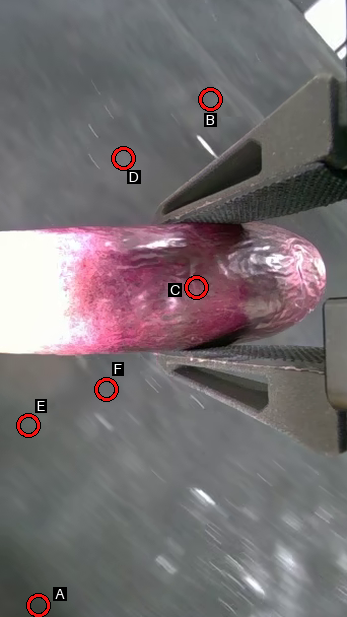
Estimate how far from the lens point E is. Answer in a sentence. The photo places point E at a depth of 16.0 cm.
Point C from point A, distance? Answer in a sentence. The distance separating point C and point A is roughly 15.7 cm.
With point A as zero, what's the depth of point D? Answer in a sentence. Along the optical axis, point D is offset behind point A by 8.5 cm.
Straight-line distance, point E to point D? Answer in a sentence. Measured in 3D, the distance from point E to point D is 17.6 cm.
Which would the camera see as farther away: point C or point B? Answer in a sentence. Looking at point C and point B, the one further back is point B.
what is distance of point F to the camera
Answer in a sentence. The z-distance from the camera to point F is 17.4 cm.
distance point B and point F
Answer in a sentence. The direct distance between point B and point F works out to 23.3 cm.
